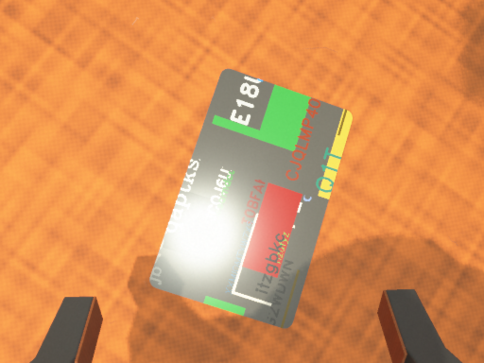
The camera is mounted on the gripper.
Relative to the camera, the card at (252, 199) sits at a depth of 17 cm.
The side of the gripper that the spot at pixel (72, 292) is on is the left.
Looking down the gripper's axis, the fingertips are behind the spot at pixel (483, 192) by 5 cm.
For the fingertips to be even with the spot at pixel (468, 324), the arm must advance 2 cm.
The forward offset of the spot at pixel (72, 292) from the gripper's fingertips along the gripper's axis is 2 cm.
